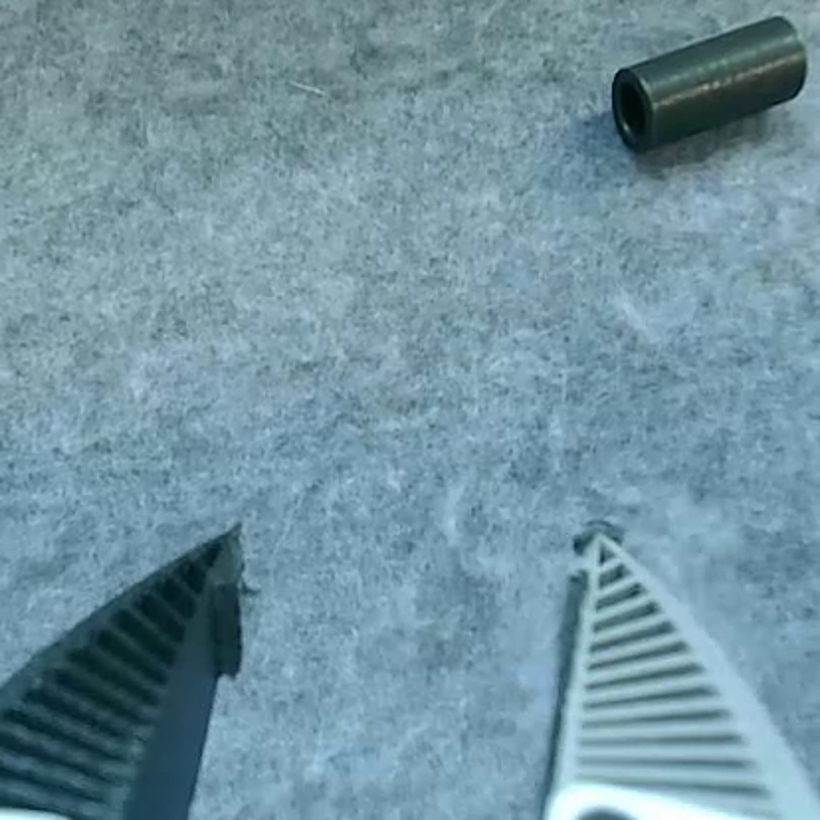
depth at the lone sleeve ... 18 cm.
